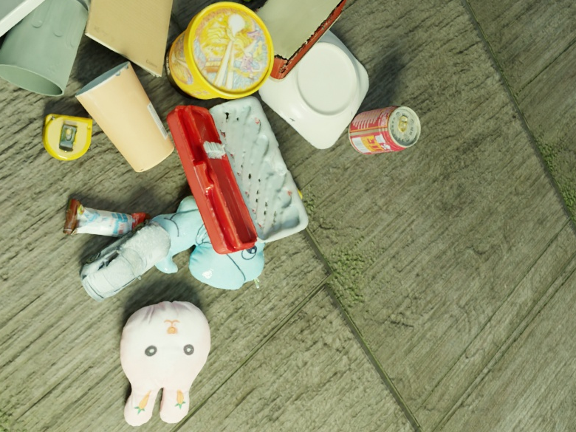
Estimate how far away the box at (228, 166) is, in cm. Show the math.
Edges: (192, 105), (245, 249)
Real size ≈ 20.1 cm
Apparent size = sqrt((245 - 192)^2 + (249 - 105)^2) = 153 px
Focal length ≈ 680 px
Depth = focal length * real size / apparent size = 680 * 20.1 / 153 = 89.3 cm
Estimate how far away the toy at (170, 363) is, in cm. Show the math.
Edges: (165, 301), (165, 422)
Real size ≈ 15.4 cm
Apparent size = 422 - 301 = 121 px
Depth = focal length * real size / apparent size = 680 * 15.4 / 121 = 86.5 cm
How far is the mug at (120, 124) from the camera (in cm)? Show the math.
Edges: (100, 74), (155, 166)
Real size ≈ 13.2 cm
Apparent size = sqrt((155 - 100)^2 + (166 - 74)^2) = 107 px
Depth = focal length * real size / apparent size = 680 * 13.2 / 107 = 83.9 cm
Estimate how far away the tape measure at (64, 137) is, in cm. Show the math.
Edges: (42, 137), (91, 137)
Real size ≈ 6.0 cm
Apparent size = 91 - 42 = 49 px
Depth = focal length * real size / apparent size = 680 * 6.0 / 49 = 83.3 cm
